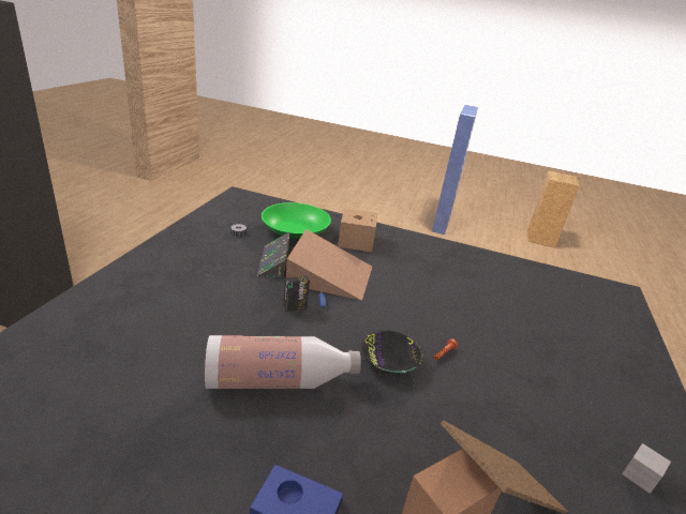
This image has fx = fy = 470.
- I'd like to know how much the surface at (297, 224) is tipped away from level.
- 2°
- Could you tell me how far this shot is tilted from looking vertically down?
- 60°
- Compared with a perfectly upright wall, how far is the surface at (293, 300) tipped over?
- 0°
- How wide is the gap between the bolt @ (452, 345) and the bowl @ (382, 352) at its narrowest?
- 2.6cm
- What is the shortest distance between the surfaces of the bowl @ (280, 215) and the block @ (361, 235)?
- 2.4cm
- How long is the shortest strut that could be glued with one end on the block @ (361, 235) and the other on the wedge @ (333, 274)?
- 4.8cm
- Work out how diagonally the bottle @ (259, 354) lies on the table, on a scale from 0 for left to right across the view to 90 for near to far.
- 7°
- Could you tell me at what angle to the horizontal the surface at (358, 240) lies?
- 90°
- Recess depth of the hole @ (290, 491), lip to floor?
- 1.0cm
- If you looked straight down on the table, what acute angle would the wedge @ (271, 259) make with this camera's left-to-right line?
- 89°
